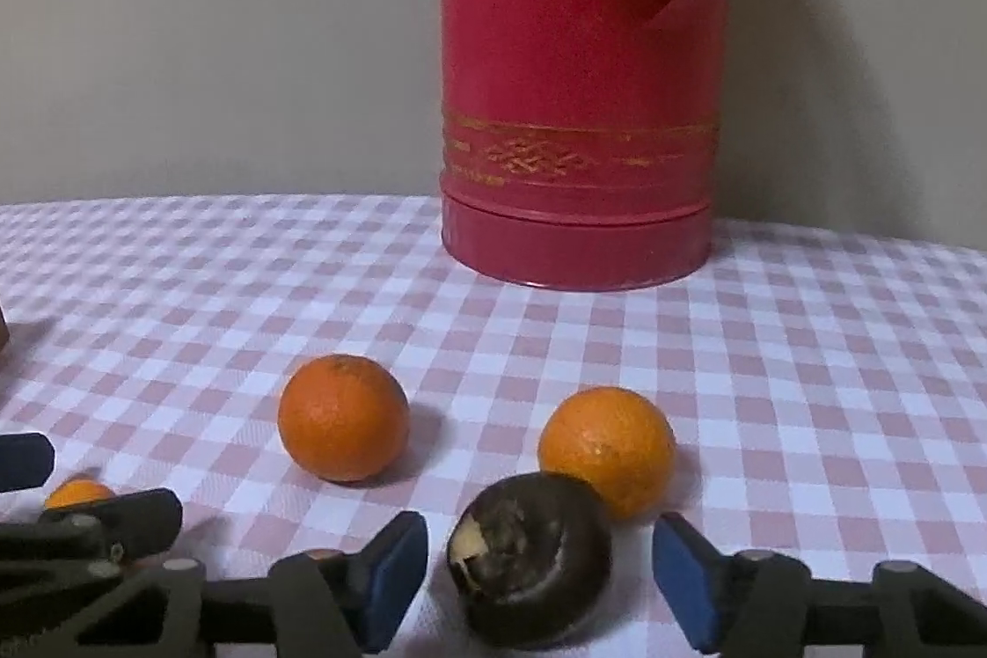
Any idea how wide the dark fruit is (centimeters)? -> Approx. 3.8 centimeters.
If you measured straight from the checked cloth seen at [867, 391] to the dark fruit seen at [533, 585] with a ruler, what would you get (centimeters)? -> Approx. 17.7 centimeters.
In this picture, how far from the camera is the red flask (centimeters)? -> Approx. 25.4 centimeters.
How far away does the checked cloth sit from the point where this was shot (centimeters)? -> Approx. 24.7 centimeters.
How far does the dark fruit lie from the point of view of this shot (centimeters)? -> Approx. 13.9 centimeters.
